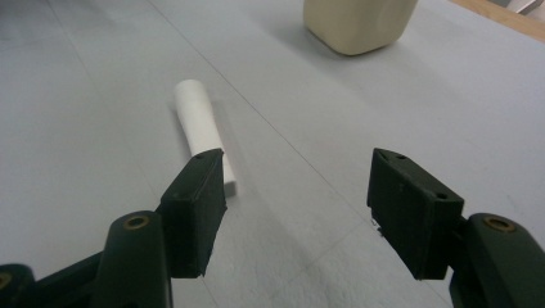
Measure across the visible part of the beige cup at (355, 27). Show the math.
Real span: about 8.7 cm
Endpoints: (307, 27), (404, 27)
Span in the image = 404 - 307 = 97 px
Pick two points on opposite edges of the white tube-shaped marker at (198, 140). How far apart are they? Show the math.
Real span: about 1.9 cm
Endpoints: (188, 144), (218, 135)
Span in the image = sqrt((218 - 188)^2 + (144 - 135)^2) = 31 px
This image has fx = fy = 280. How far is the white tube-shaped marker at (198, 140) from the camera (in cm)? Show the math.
Depth = focal length * real span / span in the image = 280 * 1.9 / 31 = 17.2 cm
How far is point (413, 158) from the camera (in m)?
0.192
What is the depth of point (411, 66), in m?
0.256
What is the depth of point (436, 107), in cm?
22.4
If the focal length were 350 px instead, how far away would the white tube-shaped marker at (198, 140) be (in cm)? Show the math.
Depth = focal length * real span / span in the image = 350 * 1.9 / 31 = 21.5 cm
